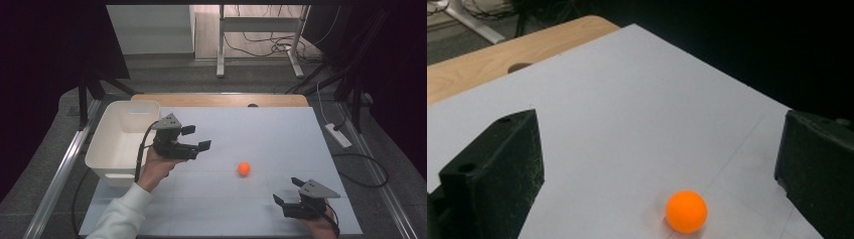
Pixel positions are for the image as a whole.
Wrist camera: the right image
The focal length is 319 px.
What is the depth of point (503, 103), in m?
0.389
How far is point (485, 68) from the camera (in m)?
0.468
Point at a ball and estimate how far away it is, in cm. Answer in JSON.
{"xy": [686, 210], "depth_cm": 29.2}
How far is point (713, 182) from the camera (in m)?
0.373
